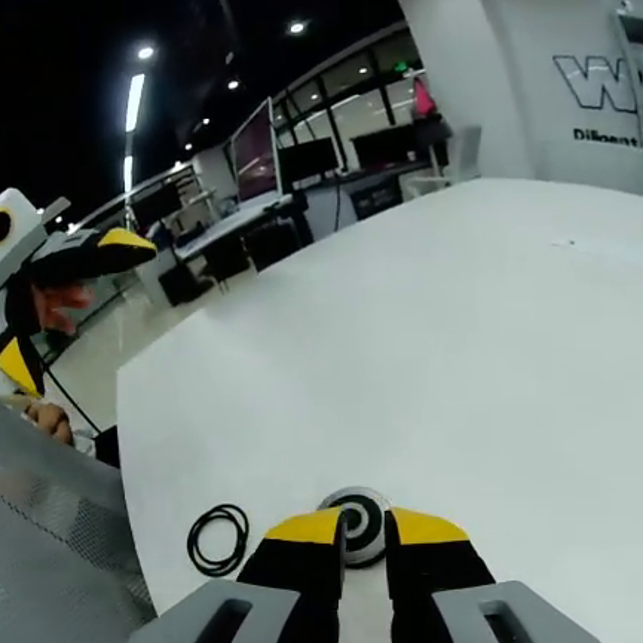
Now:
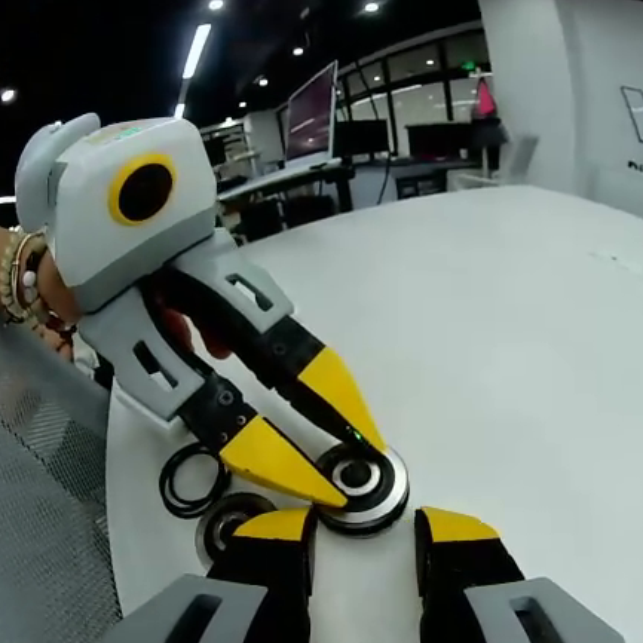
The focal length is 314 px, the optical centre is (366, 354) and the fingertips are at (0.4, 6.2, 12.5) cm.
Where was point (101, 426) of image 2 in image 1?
[115, 500]
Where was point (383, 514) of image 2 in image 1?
[373, 552]
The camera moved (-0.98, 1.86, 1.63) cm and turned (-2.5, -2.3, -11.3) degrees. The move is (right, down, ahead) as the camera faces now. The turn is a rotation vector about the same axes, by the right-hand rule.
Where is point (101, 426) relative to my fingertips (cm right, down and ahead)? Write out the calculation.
Same point in image 1: (115, 500)
Lens distortion: too large to triangulate
Estimated depth ≈ 20.0 cm
Right of the camera ≈ -23.5 cm
Down from the camera ≈ 6.4 cm
From the fingertips = (right, down, depth) - fingertips = (-23.5, 6.4, 20.0) - (0.4, 6.2, 12.5) = (-23.9, 0.2, 7.5) cm
Would closing now pinch that exact spot? no
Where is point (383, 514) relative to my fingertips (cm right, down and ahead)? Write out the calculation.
Same point in image 1: (373, 552)
Lens distortion: too large to triangulate
Estimated depth ≈ 10.9 cm
Right of the camera ≈ 0.6 cm
Down from the camera ≈ 6.1 cm
From the fingertips = (right, down, depth) - fingertips = (0.6, 6.1, 10.9) - (0.4, 6.2, 12.5) = (0.2, -0.1, -1.6) cm
Would closing now pinch that exact spot? yes
